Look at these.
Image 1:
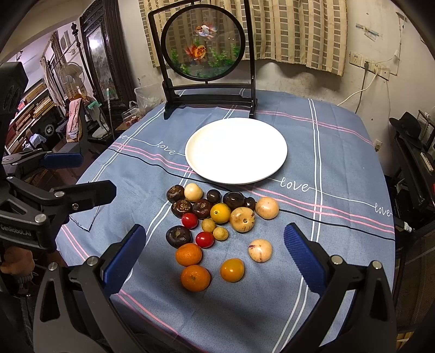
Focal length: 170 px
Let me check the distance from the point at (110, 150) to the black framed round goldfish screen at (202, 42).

roughly 50.0 cm

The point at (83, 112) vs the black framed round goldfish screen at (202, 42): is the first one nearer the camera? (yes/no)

no

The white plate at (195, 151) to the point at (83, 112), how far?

I'd say 197.3 cm.

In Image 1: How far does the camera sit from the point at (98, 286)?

4.6 cm.

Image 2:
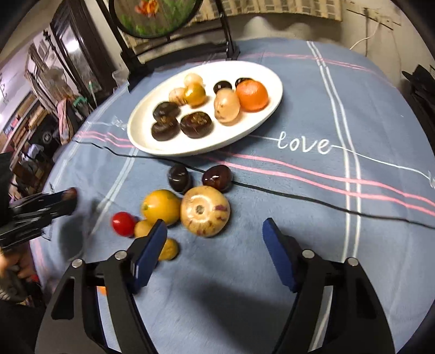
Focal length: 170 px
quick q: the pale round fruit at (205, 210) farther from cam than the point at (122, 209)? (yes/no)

no

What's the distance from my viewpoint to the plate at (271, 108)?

Its depth is about 17.5 cm.

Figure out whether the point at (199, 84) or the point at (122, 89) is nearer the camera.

The point at (199, 84), it seems.

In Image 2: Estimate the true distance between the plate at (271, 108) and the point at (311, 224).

13.2 cm

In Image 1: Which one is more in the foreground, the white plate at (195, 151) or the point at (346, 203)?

The point at (346, 203) sits closer.

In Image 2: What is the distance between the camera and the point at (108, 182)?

I'd estimate 23.9 cm.

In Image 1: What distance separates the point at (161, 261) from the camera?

It's roughly 27.0 cm from the lens.

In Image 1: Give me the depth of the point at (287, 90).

Close to 101.2 cm.

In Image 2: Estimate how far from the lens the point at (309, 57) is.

26.9 cm, roughly.

